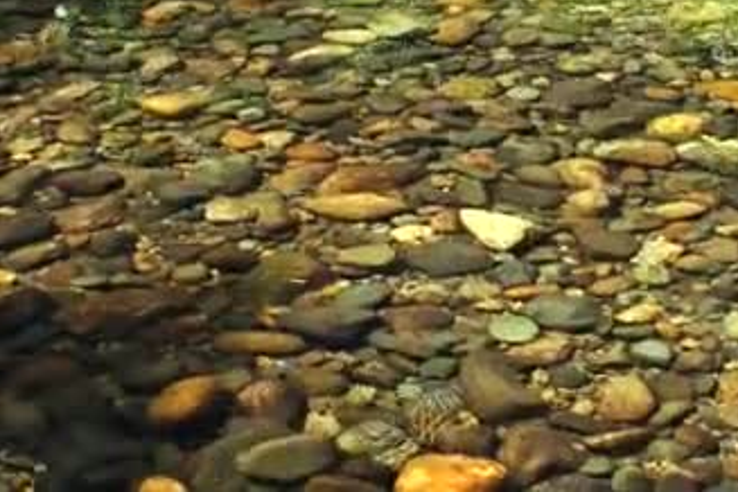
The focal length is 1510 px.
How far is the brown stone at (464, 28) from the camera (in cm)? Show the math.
Edges: (431, 34), (488, 19)
True size ≈ 20.8 cm
Size in pixels = √((488 − 431)² + (34 − 19)²) = 59 px
Depth = focal length × true size ÷ size in pixels = 1510 × 20.8 ÷ 59 = 532.3 cm
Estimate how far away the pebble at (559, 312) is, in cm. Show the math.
Edges: (524, 308), (603, 317)
True size ≈ 17.9 cm
Size in pixels = √((603 − 524)² + (317 − 308)²) = 80 px
Depth = focal length × true size ÷ size in pixels = 1510 × 17.9 ÷ 80 = 337.9 cm
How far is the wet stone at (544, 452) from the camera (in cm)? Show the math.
Edges: (496, 457), (582, 456)
True size ≈ 16.2 cm
Size in pixels = √((582 − 496)² + (457 − 456)²) = 86 px
Depth = focal length × true size ÷ size in pixels = 1510 × 16.2 ÷ 86 = 284.4 cm
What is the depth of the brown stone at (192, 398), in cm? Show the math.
Edges: (145, 415), (228, 387)
True size ≈ 17.3 cm
Size in pixels = √((228 − 145)² + (415 − 387)²) = 88 px
Depth = focal length × true size ÷ size in pixels = 1510 × 17.3 ÷ 88 = 296.9 cm
